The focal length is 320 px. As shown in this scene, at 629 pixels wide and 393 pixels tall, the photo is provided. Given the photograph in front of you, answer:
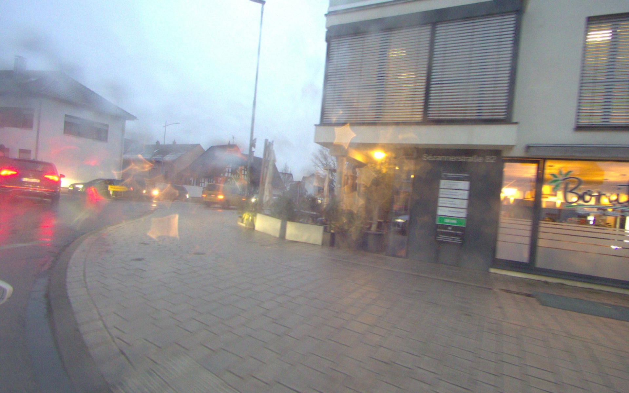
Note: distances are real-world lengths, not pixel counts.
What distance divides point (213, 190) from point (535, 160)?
23.2 meters

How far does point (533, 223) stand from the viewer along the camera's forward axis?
771 cm

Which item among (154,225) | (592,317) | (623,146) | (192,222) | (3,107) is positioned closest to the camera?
(592,317)

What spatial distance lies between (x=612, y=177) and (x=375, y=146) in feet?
23.0

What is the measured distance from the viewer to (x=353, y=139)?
8.82 m

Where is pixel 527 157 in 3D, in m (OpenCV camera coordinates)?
(5.00, -1.10, 7.64)

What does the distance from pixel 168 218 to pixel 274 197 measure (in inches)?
145

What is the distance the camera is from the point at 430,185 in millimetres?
8532

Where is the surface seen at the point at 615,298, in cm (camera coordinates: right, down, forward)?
(604, 182, 653)

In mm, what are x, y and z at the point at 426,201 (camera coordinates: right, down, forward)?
(2922, -102, 8546)

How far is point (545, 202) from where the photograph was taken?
25.3 feet

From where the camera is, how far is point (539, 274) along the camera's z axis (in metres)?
7.42

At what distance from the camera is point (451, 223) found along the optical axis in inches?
325

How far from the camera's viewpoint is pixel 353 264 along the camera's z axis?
725 centimetres

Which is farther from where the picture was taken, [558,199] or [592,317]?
[558,199]

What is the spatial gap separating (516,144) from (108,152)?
35.7 metres

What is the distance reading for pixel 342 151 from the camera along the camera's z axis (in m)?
9.67

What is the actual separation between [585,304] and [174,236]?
8.54 metres

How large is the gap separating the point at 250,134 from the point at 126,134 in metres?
27.9

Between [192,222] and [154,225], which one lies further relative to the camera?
[192,222]

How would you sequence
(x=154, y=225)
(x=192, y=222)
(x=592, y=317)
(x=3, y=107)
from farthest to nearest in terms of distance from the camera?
(x=3, y=107), (x=192, y=222), (x=154, y=225), (x=592, y=317)

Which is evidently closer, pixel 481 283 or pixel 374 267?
pixel 374 267

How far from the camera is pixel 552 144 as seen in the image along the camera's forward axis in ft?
24.0
